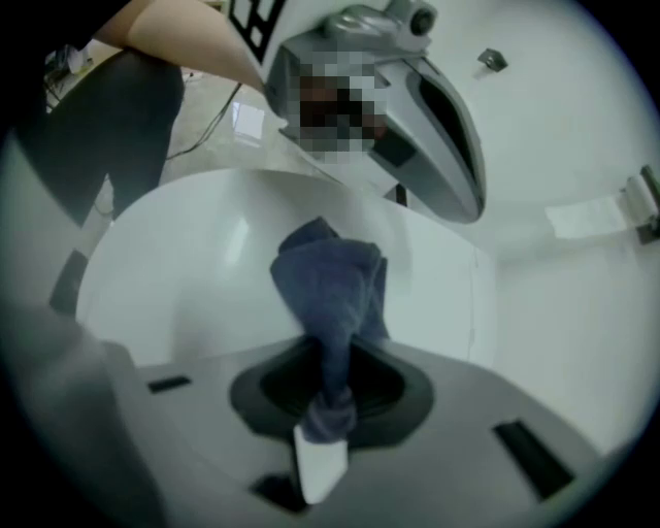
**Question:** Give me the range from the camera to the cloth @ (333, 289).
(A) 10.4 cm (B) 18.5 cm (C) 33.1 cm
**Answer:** A

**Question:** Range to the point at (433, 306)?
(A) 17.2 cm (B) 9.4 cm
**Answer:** A

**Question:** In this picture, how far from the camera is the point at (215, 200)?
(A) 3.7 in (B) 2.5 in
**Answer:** A

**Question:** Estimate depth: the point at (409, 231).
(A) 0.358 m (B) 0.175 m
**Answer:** B

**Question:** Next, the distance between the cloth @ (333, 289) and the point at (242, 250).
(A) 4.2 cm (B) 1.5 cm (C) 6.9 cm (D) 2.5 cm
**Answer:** C

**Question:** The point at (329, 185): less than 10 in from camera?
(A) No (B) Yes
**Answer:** B

